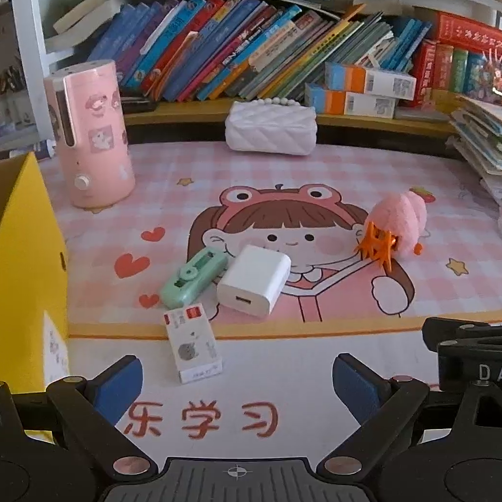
Operator: A gripper starting at the camera moves straight at a fixed speed. Which of the white charger block located at (x=251, y=285) or the white quilted purse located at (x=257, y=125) takes more time to reach?
(1) the white charger block
(2) the white quilted purse
Robot: (2) the white quilted purse
Operator: If an editor dragged the two together until they overlapped, respecting occlusion by depth, which of the white charger block located at (x=251, y=285) or the white quilted purse would get covered?
(1) the white charger block
(2) the white quilted purse
Robot: (2) the white quilted purse
